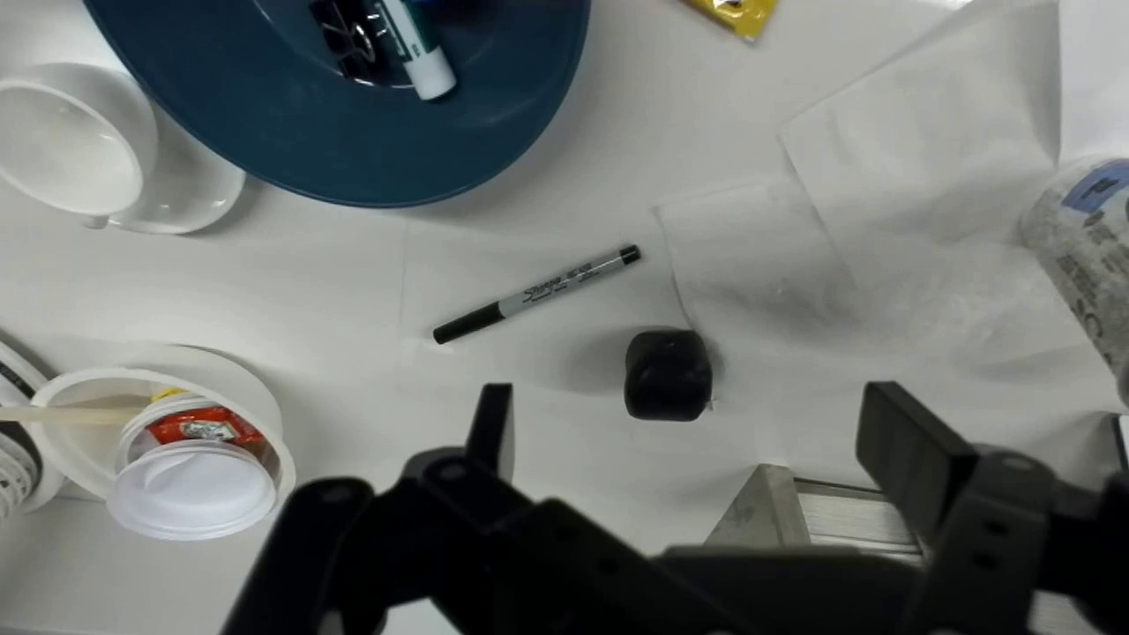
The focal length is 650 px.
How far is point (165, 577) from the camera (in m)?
0.601
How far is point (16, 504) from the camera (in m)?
0.461
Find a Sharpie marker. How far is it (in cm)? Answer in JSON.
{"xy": [535, 295], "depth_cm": 38.1}
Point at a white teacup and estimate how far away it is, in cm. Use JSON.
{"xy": [71, 146], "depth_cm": 28.4}
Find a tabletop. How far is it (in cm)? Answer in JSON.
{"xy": [336, 301], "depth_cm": 39.5}
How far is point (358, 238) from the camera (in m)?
0.365
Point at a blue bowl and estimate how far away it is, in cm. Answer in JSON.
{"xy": [290, 115], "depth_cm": 29.2}
